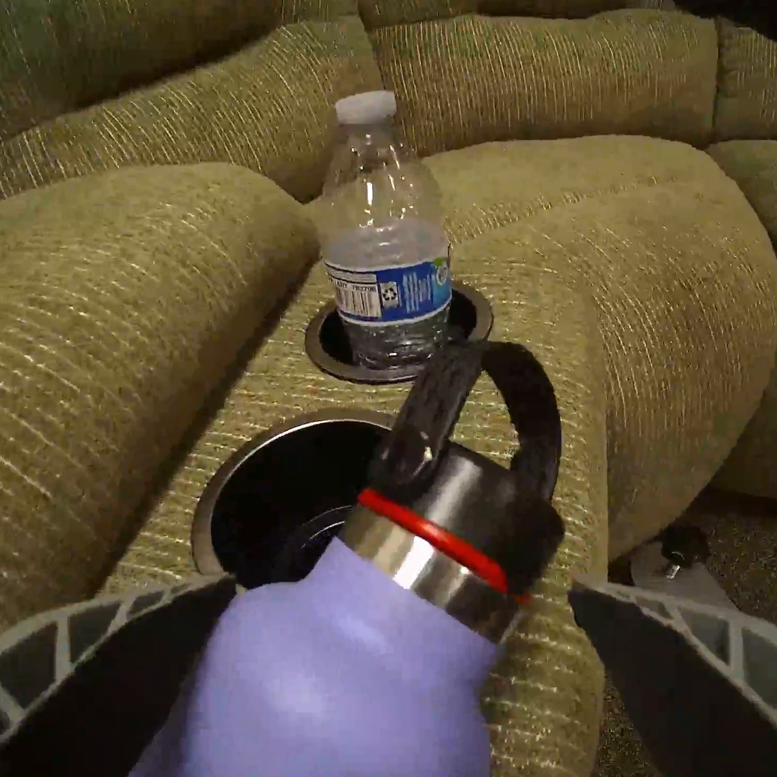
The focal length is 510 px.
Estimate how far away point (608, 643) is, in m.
0.10
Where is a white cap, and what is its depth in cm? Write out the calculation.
Position in the image: (361, 109)
Edge pixels: (336, 113), (396, 103)
Size in the image = √((396 - 336)² + (113 - 103)²) = 61 px
Real size ≈ 2.7 cm
Depth = focal length · real size / size in the image = 510 · 2.7 / 61 = 22.6 cm
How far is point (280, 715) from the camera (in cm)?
8.8
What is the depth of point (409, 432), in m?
0.11
